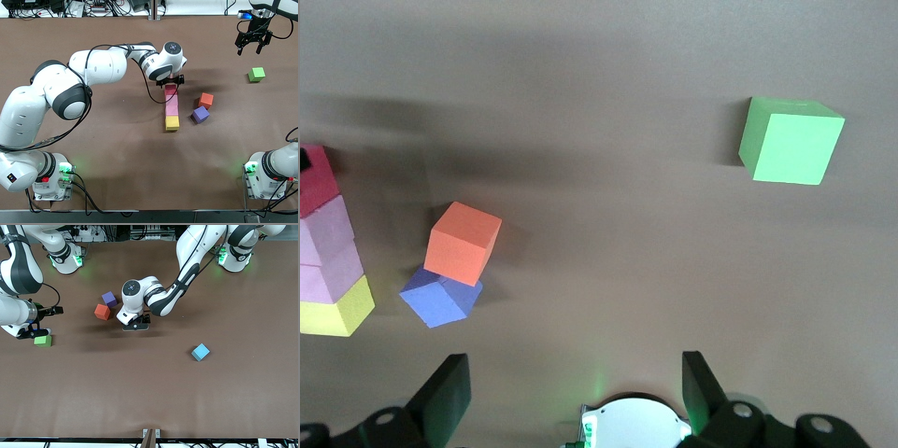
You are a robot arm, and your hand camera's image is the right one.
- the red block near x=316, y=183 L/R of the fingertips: left
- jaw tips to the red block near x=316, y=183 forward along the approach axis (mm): 242
